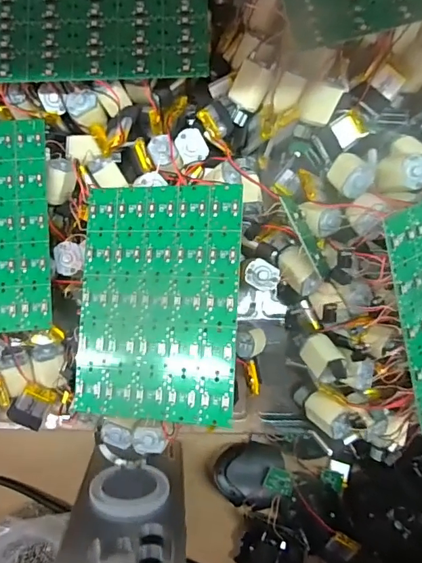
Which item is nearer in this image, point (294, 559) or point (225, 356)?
point (225, 356)

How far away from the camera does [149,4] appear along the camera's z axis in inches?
10.69

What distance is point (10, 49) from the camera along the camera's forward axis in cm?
26.0

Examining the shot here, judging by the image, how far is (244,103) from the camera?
0.292 metres

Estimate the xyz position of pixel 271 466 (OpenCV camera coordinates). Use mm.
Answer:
(50, 156, 385)

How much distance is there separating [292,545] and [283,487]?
0.138 feet

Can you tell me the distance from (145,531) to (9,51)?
0.981 ft

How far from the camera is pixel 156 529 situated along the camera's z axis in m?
0.278

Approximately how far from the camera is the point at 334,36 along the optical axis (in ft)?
0.903

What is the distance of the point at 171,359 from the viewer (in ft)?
0.808

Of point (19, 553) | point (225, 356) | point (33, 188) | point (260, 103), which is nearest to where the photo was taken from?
point (225, 356)

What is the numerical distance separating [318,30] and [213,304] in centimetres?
16.5

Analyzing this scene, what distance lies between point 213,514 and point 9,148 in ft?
1.076

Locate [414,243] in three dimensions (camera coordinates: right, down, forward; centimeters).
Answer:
(10.5, -1.9, 25.4)

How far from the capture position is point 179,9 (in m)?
0.272

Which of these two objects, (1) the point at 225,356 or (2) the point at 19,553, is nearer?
(1) the point at 225,356

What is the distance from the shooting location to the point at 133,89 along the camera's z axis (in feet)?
0.964

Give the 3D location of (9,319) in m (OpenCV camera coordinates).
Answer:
(-0.115, 0.022, 0.249)

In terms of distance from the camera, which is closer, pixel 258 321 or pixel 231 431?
pixel 258 321

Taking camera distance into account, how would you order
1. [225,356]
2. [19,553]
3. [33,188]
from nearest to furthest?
[225,356], [33,188], [19,553]

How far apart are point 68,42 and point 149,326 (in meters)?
0.170

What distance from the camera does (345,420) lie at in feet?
0.940

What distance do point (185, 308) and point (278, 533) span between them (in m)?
0.228
